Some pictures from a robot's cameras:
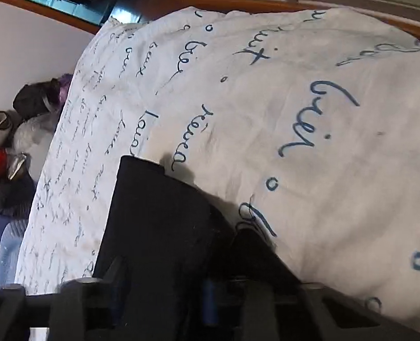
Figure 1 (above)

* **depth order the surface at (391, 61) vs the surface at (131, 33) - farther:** The surface at (131, 33)
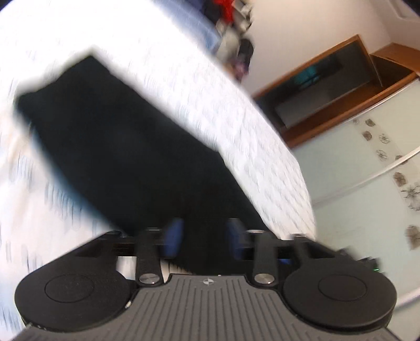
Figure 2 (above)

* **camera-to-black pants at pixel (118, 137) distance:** 23.8 cm
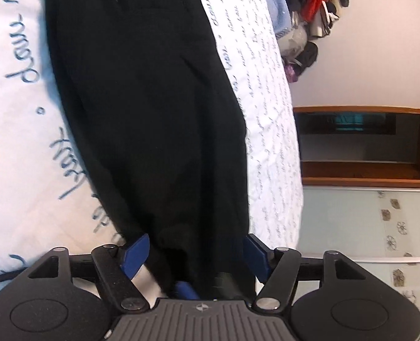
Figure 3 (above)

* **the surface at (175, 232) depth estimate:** 20.3 cm
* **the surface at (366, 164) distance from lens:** 245.2 cm
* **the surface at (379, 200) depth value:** 133.6 cm
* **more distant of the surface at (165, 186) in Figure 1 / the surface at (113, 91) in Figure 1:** The surface at (113, 91) in Figure 1
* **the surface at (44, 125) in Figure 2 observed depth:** 16.1 cm
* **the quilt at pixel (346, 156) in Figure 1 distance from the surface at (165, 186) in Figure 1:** 8.2 cm
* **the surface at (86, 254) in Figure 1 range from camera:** 31.1 cm
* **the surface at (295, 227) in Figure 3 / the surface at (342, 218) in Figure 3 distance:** 71.1 cm
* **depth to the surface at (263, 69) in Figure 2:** 226.0 cm
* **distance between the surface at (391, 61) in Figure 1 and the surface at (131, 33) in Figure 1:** 30.4 cm
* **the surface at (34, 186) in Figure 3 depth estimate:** 10.4 cm
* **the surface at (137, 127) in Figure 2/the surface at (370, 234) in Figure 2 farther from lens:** The surface at (370, 234) in Figure 2
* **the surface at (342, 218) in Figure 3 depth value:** 129.6 cm
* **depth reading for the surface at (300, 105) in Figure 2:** 366.2 cm
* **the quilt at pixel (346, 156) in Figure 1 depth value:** 10.9 cm
